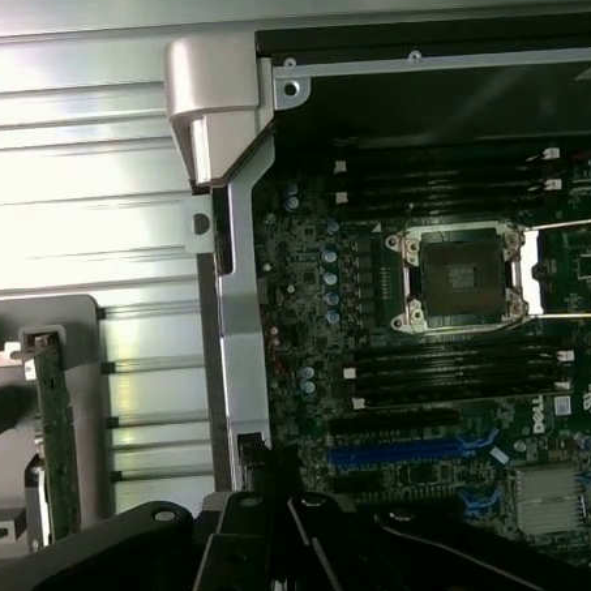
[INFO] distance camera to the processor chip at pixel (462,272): 35.1 cm
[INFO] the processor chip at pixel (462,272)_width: 5.6 cm
